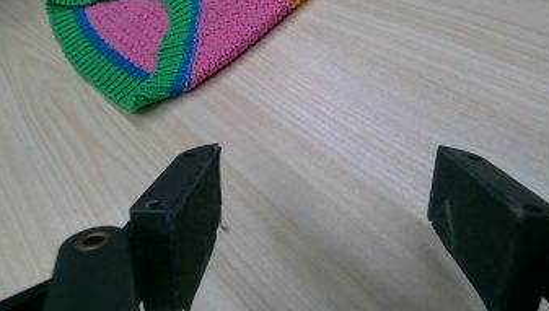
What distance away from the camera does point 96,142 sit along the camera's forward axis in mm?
182

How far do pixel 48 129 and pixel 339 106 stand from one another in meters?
0.159

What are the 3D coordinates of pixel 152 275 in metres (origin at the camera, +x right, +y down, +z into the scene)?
(-0.024, 0.023, 0.070)

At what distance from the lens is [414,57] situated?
0.486ft

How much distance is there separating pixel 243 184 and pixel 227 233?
2.0 centimetres

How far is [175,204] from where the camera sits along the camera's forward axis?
7.0 centimetres

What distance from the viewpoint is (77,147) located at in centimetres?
18.4

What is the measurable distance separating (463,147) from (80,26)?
23.6 centimetres

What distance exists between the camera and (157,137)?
171 millimetres

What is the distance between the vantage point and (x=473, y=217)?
0.076 meters

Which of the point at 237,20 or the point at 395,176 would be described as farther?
the point at 237,20

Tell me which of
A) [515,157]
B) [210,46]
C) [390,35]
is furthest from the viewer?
[210,46]

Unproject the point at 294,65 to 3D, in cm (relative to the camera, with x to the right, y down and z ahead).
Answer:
(1.0, -4.3, 16.6)

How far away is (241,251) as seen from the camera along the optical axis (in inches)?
5.23

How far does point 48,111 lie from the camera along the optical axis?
0.670 ft

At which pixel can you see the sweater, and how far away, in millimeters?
(191,20), 194 millimeters

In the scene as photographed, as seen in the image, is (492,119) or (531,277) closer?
(531,277)

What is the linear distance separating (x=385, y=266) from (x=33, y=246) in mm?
152
